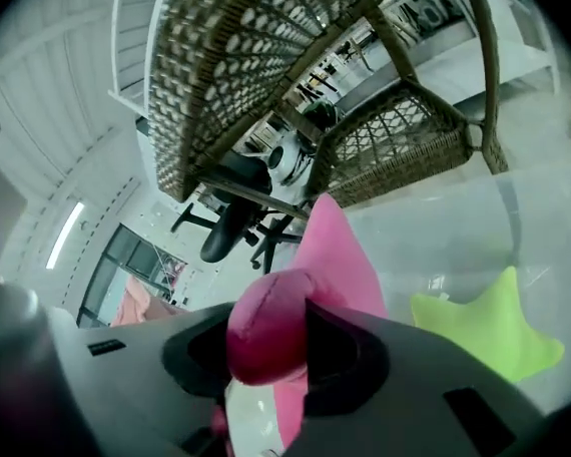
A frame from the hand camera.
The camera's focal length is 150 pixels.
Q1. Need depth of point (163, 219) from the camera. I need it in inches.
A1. 107.5 in

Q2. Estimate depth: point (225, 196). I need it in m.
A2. 0.941 m

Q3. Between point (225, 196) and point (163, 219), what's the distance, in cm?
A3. 288.2 cm

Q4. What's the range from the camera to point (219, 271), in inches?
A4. 75.7 in

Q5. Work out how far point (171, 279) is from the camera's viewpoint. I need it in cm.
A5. 299.5 cm

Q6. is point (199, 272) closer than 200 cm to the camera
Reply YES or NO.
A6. NO

